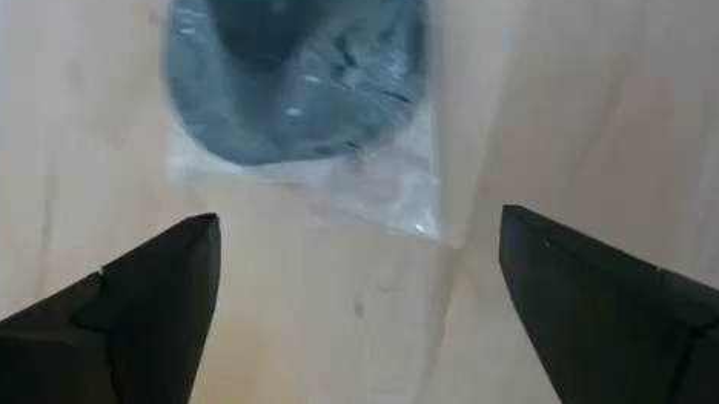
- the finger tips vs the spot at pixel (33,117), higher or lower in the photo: lower
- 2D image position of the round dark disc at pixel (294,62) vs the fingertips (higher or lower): higher
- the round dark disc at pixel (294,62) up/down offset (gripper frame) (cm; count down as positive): -2.3
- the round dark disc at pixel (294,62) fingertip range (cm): 7.2
